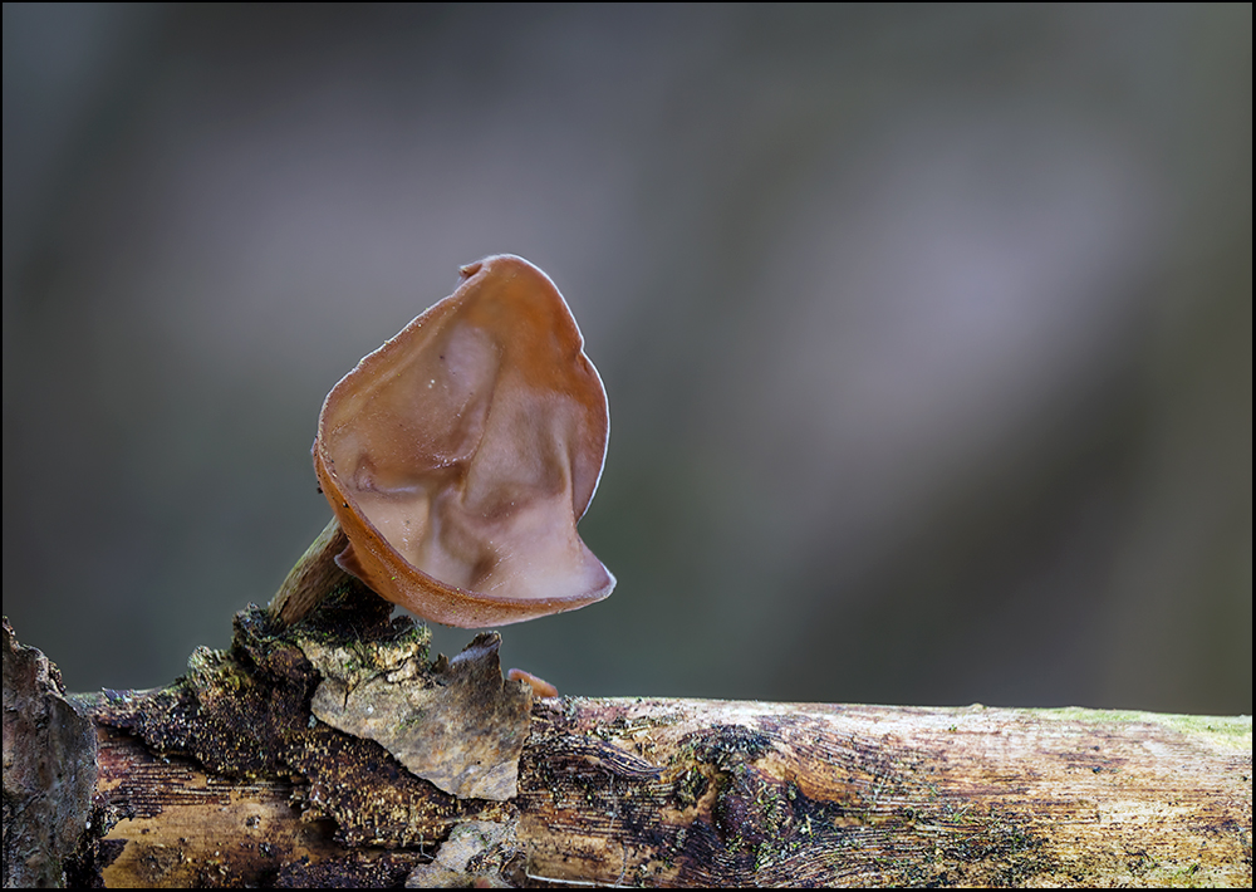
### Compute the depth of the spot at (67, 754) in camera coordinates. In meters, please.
about 0.119 meters

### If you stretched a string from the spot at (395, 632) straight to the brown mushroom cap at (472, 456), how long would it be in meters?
about 0.022 meters

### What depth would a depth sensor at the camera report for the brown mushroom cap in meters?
about 0.138 meters

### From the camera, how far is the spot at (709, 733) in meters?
about 0.128 meters

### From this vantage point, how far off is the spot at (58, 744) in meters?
about 0.119 meters

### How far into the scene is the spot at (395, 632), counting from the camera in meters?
about 0.127 meters

